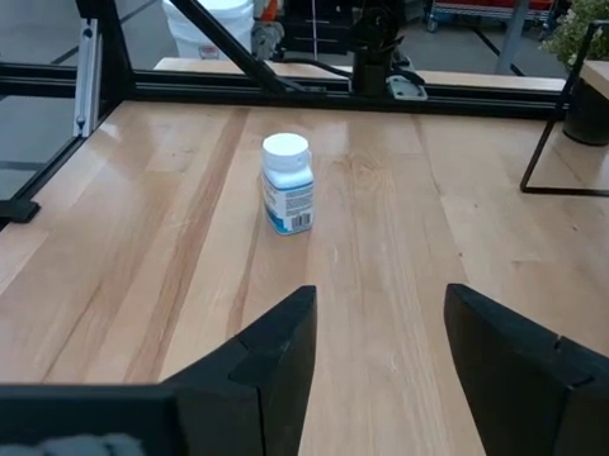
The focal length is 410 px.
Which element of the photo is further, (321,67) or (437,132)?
(321,67)

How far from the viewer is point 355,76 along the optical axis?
0.588 m

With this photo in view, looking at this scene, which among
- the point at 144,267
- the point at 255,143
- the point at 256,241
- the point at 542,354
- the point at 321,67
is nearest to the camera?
the point at 542,354

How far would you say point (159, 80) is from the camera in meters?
0.628

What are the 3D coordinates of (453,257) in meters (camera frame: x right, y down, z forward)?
(0.137, 0.027, 0.368)

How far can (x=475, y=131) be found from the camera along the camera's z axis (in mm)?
560

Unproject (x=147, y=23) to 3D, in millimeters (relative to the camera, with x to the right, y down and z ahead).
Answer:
(-1273, -1675, 3472)

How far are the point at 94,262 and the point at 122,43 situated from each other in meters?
0.358

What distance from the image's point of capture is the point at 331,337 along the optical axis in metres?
0.304

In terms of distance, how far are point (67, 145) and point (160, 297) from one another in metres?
0.289

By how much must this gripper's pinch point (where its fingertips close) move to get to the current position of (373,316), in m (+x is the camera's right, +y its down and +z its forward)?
(0.034, 0.050, 0.211)

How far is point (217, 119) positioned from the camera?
1.887ft

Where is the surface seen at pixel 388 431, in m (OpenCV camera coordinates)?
(0.053, 0.127, 0.250)

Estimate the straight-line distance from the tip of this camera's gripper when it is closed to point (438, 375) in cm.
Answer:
20.4

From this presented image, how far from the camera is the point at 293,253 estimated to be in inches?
14.70

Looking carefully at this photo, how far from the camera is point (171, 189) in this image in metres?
0.448

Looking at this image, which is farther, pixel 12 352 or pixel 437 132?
pixel 437 132

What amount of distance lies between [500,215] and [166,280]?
33.0cm

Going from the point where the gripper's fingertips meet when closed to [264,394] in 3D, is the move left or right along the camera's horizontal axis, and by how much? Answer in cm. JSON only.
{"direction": "left", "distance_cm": 2.6}

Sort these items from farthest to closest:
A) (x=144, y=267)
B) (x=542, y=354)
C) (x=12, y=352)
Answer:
(x=144, y=267)
(x=12, y=352)
(x=542, y=354)

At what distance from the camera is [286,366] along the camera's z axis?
0.235 feet

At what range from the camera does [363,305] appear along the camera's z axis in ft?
1.072

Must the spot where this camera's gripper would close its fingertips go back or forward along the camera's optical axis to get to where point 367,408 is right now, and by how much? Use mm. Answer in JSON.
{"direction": "forward", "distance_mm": 154}

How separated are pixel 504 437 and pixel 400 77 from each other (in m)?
0.611

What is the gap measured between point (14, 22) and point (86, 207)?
410.4 cm

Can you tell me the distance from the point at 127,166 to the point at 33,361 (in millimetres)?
248
